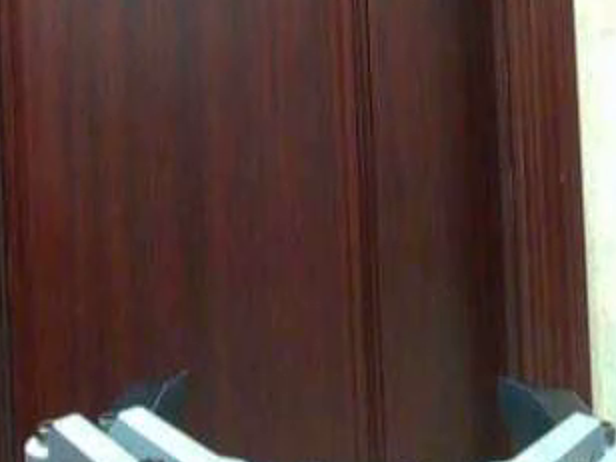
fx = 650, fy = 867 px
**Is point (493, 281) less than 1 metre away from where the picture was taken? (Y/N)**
Y

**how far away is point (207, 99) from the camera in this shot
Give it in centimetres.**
The camera is 74.2 centimetres from point (207, 99).

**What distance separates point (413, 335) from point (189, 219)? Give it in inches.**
roughly 10.8 inches

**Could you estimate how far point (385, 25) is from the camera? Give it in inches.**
It's about 29.0 inches away.

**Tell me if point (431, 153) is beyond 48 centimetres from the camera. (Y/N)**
Y

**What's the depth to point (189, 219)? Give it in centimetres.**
Estimated at 74.6 centimetres.

